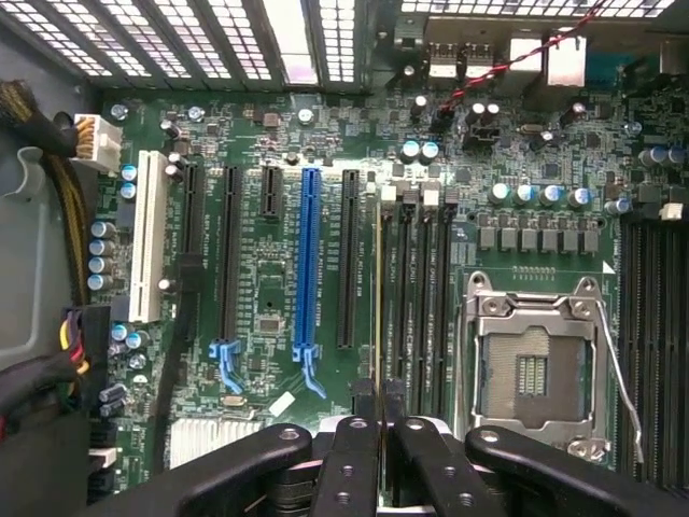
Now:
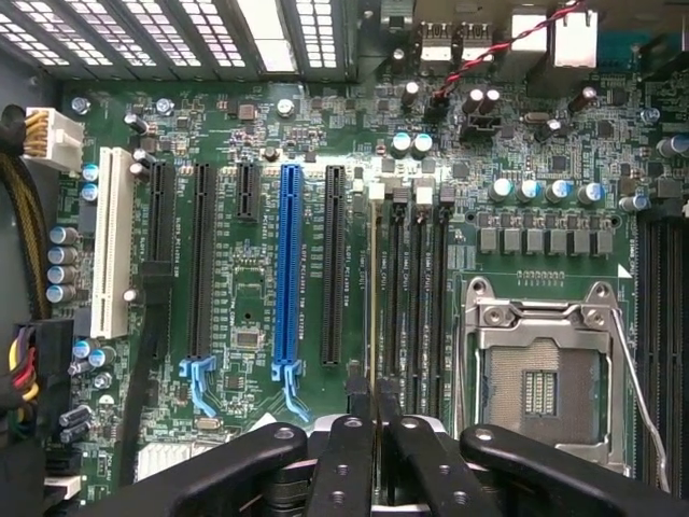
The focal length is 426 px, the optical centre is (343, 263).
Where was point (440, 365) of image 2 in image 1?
[443, 350]
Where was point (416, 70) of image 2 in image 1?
[424, 84]
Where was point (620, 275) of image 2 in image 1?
[605, 271]
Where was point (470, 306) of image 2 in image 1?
[471, 297]
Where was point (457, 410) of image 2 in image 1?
[457, 391]
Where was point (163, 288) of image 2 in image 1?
[195, 277]
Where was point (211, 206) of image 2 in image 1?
[238, 204]
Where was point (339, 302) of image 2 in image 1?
[353, 292]
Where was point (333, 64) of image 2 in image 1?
[350, 78]
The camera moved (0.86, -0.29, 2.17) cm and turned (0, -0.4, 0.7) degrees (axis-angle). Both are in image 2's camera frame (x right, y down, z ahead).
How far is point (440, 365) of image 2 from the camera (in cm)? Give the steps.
Match in image 1: (443, 350)
Lens distortion: small
With the camera's turn undone = (443, 350) rotated by (0, 0.4, -0.7) degrees = (447, 349)
Disparity in y = 349 - 365 = -16 px
Pixels from centre = 349 - 263 = 86 px
Depth = (focal length * move down - pixels from centre * move ahead) / disparity = (426 * (-0.29) - 86 * 2.17) / (-16) = (-123.54 - 186.62) / (-16) = -310.16 / (-16) = 19.4 cm
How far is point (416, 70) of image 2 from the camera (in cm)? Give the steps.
Match in image 1: (424, 84)
Lens distortion: small
With the camera's turn undone = (424, 84) rotated by (0, 0.4, -0.7) degrees = (425, 83)
Disparity in y = 83 - 70 = 13 px
Pixels from centre = 83 - 263 = -180 px
Depth = (focal length * move down - pixels from centre * move ahead) / disparity = (426 * (-0.29) - (-180) * 2.17) / 13 = (-123.54 - (-390.6)) / 13 = 267.06 / 13 = 20.5 cm
